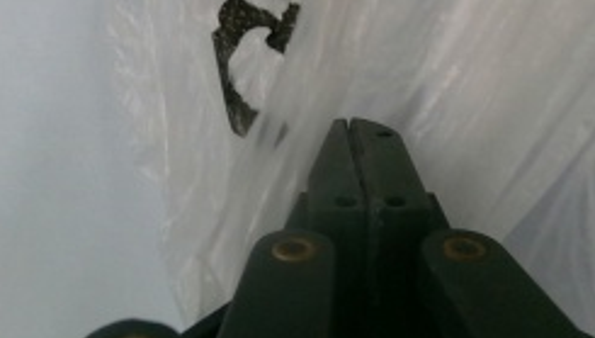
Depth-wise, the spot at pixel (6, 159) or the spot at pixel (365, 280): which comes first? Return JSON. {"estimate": "spot at pixel (365, 280)"}
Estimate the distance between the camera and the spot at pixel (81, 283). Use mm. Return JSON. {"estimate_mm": 130}
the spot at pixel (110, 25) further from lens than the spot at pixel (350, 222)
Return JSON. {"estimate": true}
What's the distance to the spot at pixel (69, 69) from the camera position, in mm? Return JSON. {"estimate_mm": 133}
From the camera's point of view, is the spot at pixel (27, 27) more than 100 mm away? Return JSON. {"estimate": true}
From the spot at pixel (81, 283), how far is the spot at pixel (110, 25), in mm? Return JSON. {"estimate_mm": 62}
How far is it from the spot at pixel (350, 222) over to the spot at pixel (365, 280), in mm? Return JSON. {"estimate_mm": 9}
